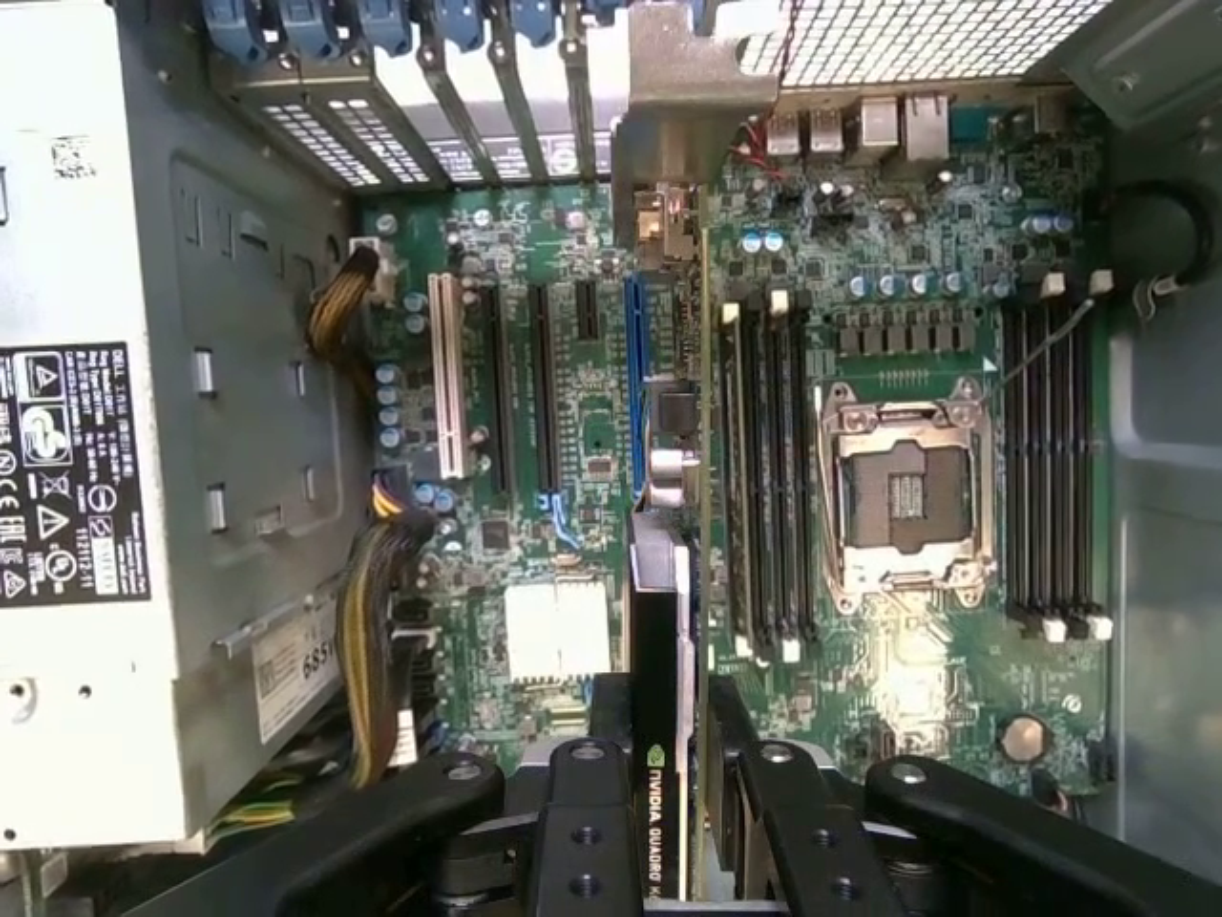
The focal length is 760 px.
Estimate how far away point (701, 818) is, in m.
0.16
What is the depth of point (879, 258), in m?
0.32
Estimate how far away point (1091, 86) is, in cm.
26.7
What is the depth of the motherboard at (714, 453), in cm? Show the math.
True size: about 32.1 cm
Endpoints: (379, 457), (1107, 449)
Size in pixels = sqrt((1107 - 379)^2 + (457 - 449)^2) = 728 px
Depth = focal length * true size / size in pixels = 760 * 32.1 / 728 = 33.5 cm
